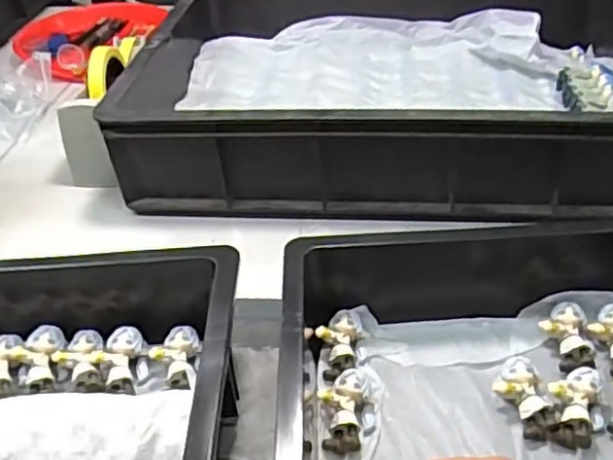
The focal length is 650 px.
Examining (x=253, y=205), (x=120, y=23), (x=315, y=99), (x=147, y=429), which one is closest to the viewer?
(x=147, y=429)

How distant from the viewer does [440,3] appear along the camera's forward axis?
87.2 cm

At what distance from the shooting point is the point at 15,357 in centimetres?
51.7

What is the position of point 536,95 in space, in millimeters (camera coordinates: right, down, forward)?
(275, -160, 761)

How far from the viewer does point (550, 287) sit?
0.543m

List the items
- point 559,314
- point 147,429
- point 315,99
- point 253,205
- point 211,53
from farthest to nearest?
point 211,53 → point 315,99 → point 253,205 → point 559,314 → point 147,429

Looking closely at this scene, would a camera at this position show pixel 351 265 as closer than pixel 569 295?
No

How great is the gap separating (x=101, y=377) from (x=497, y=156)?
39.7 cm

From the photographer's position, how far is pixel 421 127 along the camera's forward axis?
0.604m

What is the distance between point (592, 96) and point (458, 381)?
0.410 meters

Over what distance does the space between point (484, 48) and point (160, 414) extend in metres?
0.605

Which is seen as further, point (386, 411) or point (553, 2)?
point (553, 2)

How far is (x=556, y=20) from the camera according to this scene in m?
0.859

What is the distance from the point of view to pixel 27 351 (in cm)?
51.8

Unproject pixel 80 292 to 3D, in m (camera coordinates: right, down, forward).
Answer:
(-0.197, 0.055, 0.576)

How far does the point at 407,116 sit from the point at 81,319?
337 mm

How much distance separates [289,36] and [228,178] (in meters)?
0.335

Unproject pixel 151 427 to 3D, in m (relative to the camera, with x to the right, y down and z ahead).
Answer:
(-0.108, 0.138, 0.454)

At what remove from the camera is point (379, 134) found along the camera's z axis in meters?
0.616

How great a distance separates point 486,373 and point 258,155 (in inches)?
12.09

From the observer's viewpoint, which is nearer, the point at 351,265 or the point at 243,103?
the point at 351,265

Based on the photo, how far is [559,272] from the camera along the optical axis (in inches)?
21.76

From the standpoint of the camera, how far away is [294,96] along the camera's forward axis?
808mm
